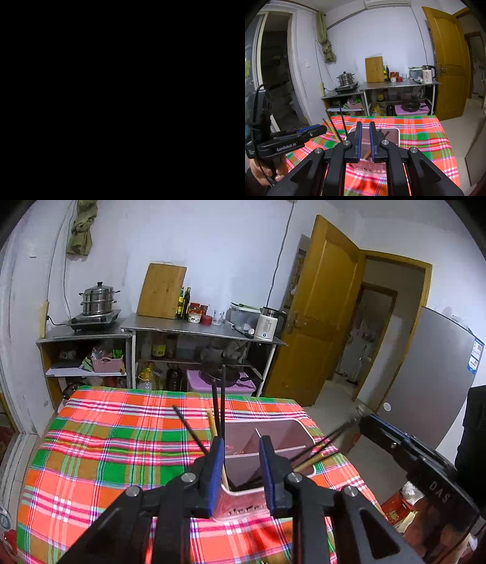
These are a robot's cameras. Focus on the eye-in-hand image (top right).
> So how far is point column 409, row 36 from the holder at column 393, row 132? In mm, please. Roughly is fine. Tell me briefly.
roughly 1656 mm
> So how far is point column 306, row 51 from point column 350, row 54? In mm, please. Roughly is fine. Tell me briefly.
roughly 802 mm
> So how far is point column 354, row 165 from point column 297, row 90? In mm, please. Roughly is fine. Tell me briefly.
roughly 1386 mm
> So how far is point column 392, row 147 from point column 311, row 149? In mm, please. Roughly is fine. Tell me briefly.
roughly 472 mm
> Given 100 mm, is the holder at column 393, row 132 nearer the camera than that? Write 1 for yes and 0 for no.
0
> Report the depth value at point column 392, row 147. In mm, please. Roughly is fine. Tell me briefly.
Approximately 70 mm.
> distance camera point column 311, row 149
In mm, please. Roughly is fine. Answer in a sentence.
Its depth is about 367 mm.
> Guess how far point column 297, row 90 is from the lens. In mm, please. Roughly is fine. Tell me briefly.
1133 mm or so.
